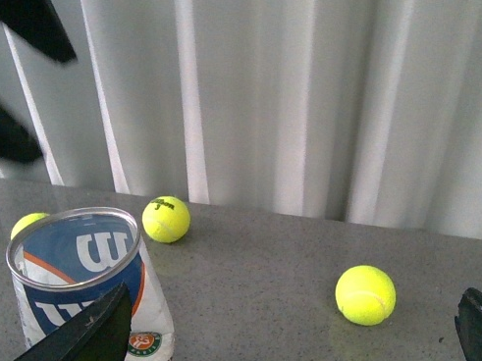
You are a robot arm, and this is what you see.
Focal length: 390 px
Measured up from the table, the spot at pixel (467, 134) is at 0.16 m.
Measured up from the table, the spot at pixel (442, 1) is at 0.33 m.
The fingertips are 0.28 m off the table.
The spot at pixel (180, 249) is 0.00 m above the table.
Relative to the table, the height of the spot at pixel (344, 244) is 0.00 m.
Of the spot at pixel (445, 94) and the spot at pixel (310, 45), the spot at pixel (445, 94) is lower.
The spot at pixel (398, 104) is 0.20 m above the table.
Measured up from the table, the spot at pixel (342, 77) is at 0.23 m.
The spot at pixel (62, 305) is 0.21 m above the table.
